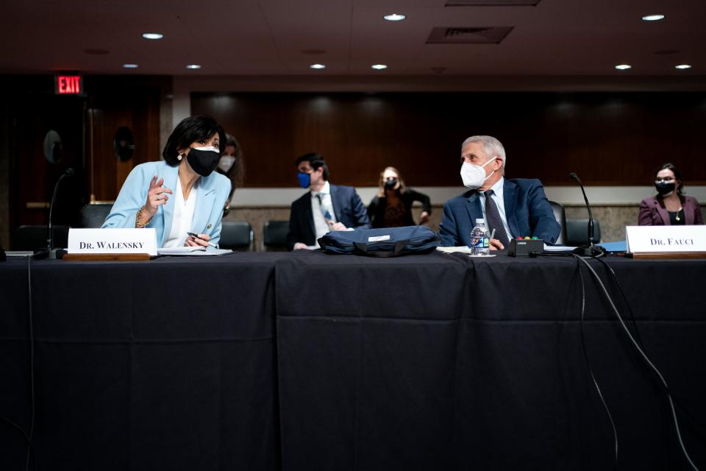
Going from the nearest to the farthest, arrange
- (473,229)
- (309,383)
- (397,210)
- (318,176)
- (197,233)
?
(309,383) → (473,229) → (197,233) → (318,176) → (397,210)

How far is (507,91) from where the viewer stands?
825 centimetres

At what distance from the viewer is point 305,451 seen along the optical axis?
1.75 m

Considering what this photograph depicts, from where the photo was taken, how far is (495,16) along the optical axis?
17.6 ft

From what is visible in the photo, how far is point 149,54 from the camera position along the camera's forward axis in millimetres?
6703

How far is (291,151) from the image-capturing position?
834cm

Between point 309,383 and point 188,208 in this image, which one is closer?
point 309,383

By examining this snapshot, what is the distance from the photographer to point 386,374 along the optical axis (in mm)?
1776

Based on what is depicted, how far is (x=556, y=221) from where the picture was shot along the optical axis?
3.06 metres

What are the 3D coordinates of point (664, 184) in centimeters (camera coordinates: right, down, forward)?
(274, -45, 536)

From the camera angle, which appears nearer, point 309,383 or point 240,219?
point 309,383

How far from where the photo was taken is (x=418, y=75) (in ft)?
26.8

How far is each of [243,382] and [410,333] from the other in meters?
0.51

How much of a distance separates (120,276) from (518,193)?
2.06m

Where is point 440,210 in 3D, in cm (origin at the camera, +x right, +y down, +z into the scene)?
(118, -34, 826)

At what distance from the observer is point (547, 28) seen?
18.8ft

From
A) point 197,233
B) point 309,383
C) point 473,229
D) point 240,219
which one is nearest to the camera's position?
point 309,383

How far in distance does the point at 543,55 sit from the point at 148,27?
4228mm

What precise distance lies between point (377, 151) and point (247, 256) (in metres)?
6.44

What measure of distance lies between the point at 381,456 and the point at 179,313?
0.72 meters

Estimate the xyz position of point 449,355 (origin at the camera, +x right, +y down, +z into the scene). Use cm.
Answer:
(28, 35, 178)

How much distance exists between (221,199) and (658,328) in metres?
1.88

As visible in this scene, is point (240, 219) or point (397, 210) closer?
point (397, 210)
